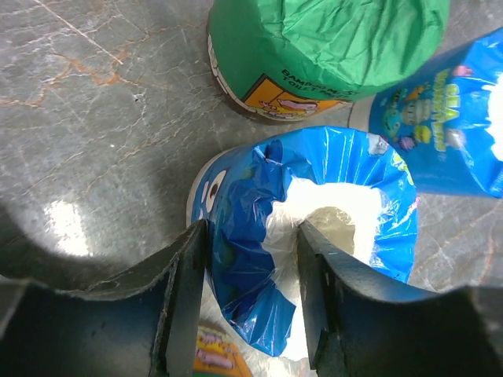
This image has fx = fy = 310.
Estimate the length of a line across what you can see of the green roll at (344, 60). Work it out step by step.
Actual span ≈ 13.1 cm
Edge pixels: (211, 60), (426, 60)
Span in the image = 426 − 211 = 215 px
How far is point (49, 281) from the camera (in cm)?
20.0
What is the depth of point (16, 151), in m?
0.191
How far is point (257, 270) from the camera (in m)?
0.126
